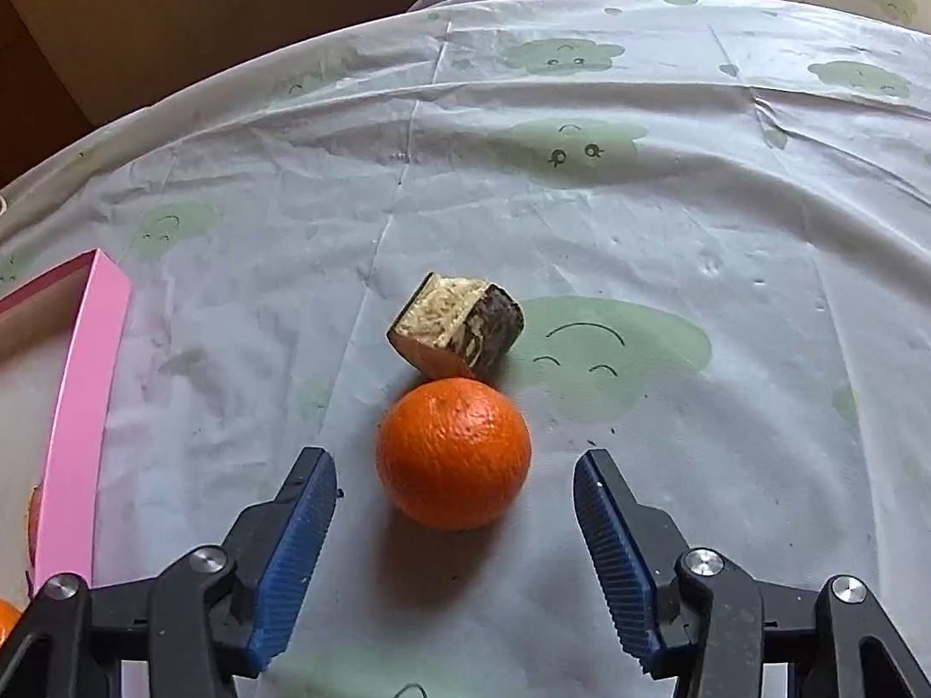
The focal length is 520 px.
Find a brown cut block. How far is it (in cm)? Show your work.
Location: (458, 323)
Edges: (411, 297), (502, 358)
Span in the image = √((502 − 411)² + (358 − 297)²) = 110 px
Real span ≈ 3.1 cm
Depth = focal length × real span / span in the image = 520 × 3.1 / 110 = 14.7 cm
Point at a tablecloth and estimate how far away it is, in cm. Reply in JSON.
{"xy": [755, 323], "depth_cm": 14.8}
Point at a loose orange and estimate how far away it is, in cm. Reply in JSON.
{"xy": [454, 453], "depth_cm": 11.8}
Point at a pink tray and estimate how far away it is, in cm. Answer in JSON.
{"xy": [105, 340], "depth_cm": 20.2}
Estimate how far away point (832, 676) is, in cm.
4.3
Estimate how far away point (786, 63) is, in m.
0.22
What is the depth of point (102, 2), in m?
1.00
